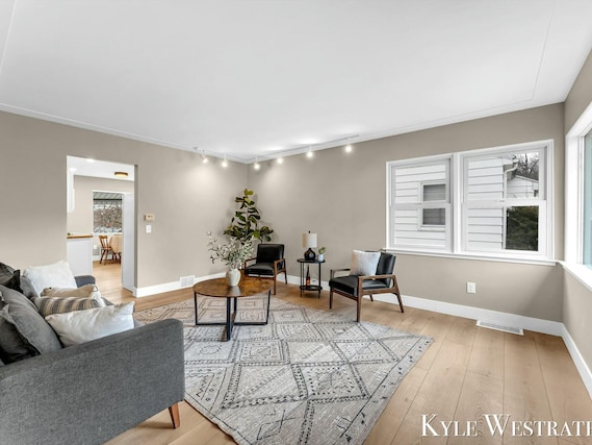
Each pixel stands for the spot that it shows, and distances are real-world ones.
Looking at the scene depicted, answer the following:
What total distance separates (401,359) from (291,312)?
1.57 m

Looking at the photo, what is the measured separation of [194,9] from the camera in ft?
5.75

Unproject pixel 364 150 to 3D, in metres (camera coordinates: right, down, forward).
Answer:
(1.07, -1.13, 4.58)

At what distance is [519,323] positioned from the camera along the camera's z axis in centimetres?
342

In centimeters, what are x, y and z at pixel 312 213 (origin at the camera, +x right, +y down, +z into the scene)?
(29, -17, 520)

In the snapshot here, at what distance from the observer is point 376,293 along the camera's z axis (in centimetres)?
369

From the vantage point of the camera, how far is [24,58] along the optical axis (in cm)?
222

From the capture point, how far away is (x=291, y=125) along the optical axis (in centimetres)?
391

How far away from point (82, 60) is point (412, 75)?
280 centimetres

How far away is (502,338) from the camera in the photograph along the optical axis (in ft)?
10.3

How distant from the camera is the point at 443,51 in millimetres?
2257

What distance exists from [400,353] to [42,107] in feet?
15.3

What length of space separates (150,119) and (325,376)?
11.6ft

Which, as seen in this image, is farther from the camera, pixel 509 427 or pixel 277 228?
pixel 277 228

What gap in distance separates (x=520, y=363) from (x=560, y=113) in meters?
2.61

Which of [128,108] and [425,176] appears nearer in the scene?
[128,108]

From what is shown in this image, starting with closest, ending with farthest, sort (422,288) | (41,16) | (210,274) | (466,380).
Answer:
(41,16), (466,380), (422,288), (210,274)

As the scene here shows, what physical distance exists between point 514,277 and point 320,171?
306 centimetres

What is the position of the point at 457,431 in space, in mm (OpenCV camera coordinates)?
(972, 1267, 1793)

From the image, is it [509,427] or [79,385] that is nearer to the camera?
[79,385]

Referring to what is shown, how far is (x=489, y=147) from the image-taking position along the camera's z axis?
3.60 metres

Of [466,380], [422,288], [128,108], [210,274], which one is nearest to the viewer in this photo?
[466,380]

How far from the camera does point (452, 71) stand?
8.39 ft
